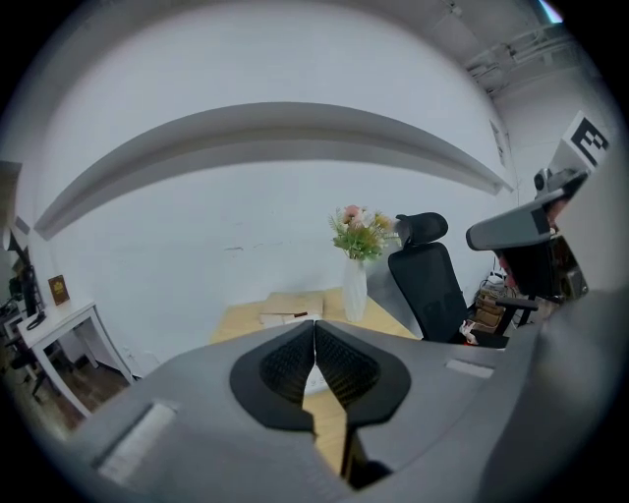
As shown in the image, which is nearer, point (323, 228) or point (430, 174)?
point (323, 228)

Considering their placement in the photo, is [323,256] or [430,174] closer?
[323,256]

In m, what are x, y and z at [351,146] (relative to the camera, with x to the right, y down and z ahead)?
(0.179, -0.507, 0.633)

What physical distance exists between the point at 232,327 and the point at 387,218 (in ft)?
2.111

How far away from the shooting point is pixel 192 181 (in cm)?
50.4

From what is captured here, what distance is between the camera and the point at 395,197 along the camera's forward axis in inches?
28.59

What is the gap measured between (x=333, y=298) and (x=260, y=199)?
524 mm

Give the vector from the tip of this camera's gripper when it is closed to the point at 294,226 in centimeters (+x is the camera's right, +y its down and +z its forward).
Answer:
(-9.7, -15.5, 52.5)

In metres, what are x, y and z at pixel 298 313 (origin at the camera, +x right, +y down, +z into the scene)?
(-0.050, 0.192, 0.422)

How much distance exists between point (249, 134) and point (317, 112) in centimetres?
31.0

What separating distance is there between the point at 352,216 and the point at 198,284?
714mm

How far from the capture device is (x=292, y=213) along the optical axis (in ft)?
2.050

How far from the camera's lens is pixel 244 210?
0.578 metres

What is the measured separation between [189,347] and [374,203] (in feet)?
4.214

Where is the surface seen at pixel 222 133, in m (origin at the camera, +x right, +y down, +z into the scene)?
(-0.408, -0.517, 0.491)

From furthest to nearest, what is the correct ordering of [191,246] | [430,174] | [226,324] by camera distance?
[430,174] → [191,246] → [226,324]

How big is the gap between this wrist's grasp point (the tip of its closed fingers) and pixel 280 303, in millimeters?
481

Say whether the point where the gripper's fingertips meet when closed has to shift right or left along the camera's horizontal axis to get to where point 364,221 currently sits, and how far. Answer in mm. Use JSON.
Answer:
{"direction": "right", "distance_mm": 121}

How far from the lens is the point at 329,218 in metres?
0.664

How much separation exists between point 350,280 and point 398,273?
1.003 ft

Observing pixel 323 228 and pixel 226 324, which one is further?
pixel 323 228

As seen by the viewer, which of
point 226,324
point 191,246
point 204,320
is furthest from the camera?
point 204,320

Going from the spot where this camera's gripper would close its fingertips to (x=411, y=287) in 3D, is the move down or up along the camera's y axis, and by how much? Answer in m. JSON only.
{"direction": "down", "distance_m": 0.114}

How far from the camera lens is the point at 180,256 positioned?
53.8 cm

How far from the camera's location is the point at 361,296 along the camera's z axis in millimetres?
427

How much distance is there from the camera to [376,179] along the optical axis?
0.687 metres

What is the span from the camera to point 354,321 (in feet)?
1.497
